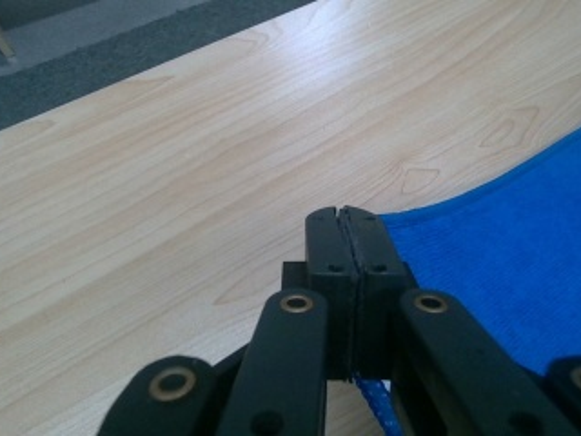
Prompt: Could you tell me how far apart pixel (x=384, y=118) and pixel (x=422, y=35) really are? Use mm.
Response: 100

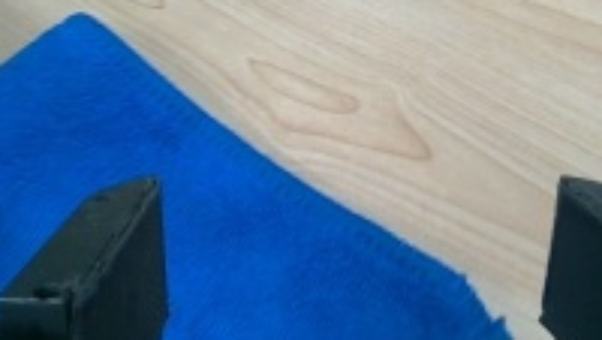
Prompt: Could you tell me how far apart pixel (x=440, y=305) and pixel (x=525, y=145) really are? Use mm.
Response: 61

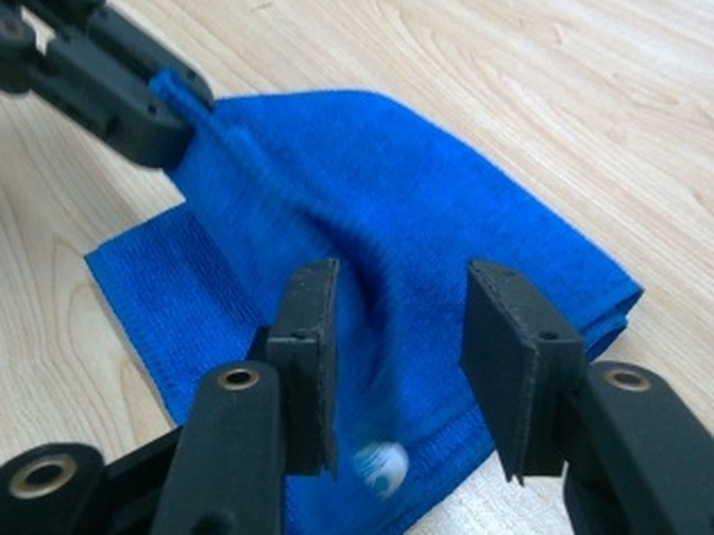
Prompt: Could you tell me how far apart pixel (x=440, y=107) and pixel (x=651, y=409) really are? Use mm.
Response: 219

